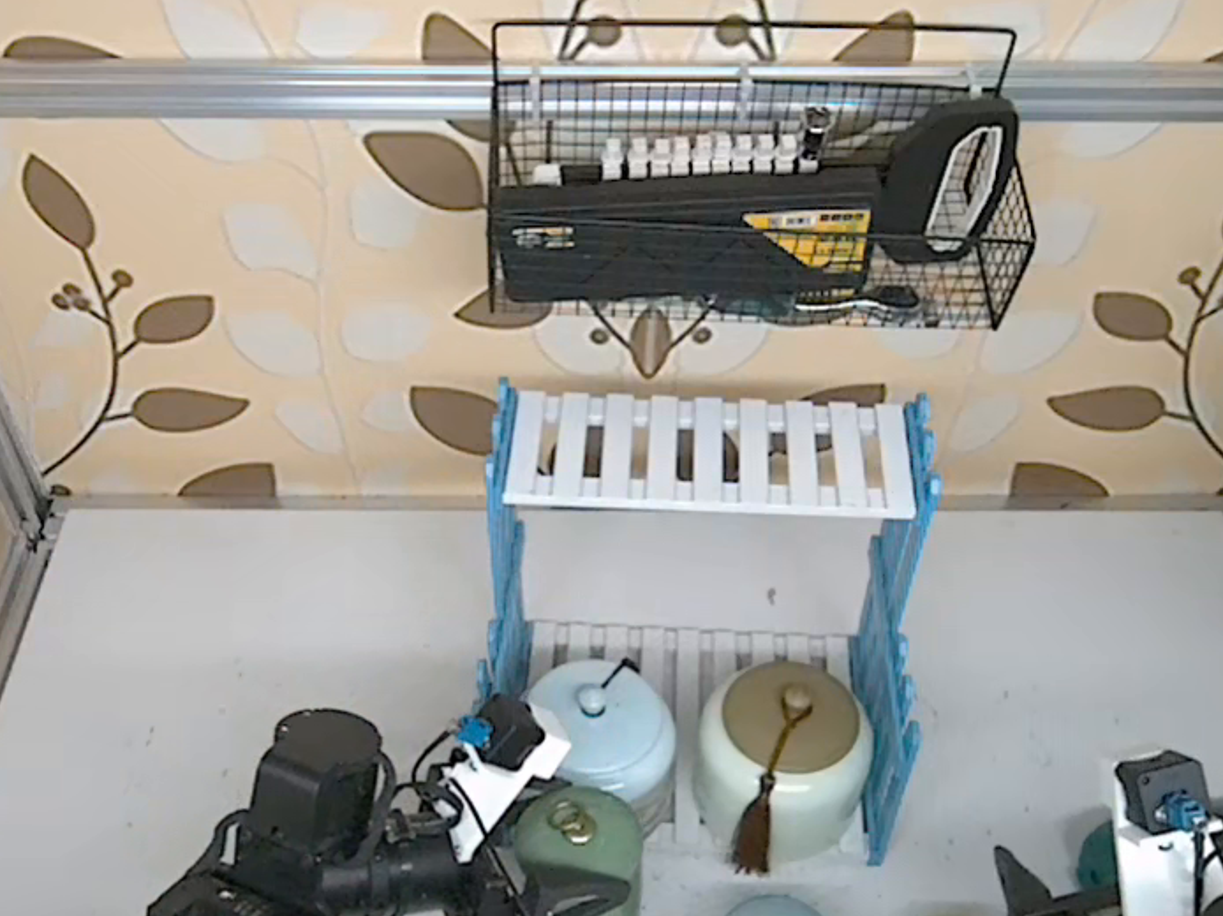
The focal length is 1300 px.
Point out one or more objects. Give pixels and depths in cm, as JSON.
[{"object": "cream jar with tassel", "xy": [785, 751], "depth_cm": 90.7}, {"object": "black yellow tool box", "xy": [645, 233], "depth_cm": 84.3}]
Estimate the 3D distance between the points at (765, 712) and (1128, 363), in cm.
50.4
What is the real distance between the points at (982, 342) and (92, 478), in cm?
83.7
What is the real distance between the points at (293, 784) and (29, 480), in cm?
73.1
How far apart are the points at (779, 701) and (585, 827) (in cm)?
20.4
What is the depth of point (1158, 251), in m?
1.054
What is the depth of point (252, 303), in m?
1.093
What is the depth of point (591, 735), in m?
0.908
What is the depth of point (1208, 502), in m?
1.255
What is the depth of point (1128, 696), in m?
1.090
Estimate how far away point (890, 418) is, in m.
0.897
